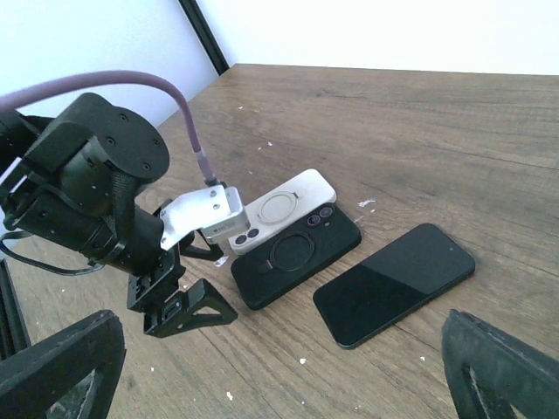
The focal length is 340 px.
Suppose the black phone at 422,264 is rotated so it points at the white phone at 276,209. Does it then point right or left in the camera's view? left
After a left-right flip of the image, is the white phone at 276,209 to the left or right of the black phone at 422,264? right
